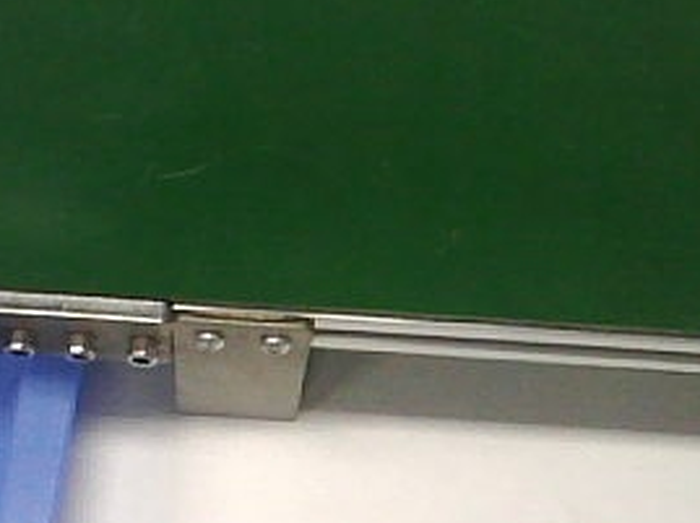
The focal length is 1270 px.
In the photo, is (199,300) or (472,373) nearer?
(199,300)

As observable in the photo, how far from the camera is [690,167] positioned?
324 mm

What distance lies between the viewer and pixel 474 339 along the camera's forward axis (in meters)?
0.30

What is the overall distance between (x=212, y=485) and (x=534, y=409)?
0.299 ft

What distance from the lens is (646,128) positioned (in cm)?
32.8

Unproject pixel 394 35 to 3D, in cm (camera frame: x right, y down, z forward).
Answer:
(1.2, -5.9, 33.2)

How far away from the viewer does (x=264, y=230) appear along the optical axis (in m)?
0.30

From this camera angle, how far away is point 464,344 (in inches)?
11.73

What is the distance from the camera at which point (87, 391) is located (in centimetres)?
35.0

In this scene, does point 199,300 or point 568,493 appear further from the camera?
point 568,493

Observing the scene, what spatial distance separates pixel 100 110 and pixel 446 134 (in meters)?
0.09

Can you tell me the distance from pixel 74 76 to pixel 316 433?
0.379 feet

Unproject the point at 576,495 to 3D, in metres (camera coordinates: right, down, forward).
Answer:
(0.060, 0.062, 0.350)

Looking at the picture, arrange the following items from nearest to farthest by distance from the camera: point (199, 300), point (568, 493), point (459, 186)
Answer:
point (199, 300) < point (459, 186) < point (568, 493)

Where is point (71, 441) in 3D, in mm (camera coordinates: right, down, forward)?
(-69, 44, 319)

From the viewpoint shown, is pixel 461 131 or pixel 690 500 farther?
pixel 690 500

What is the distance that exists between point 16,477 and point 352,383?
0.311 ft

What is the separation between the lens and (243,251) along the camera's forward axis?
0.987 ft

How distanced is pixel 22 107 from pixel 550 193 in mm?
133

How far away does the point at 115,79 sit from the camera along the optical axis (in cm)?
32.0

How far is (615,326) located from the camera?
30.2cm

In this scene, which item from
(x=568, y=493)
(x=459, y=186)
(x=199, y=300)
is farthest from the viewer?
(x=568, y=493)

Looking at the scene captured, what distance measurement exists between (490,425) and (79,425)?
0.11 metres
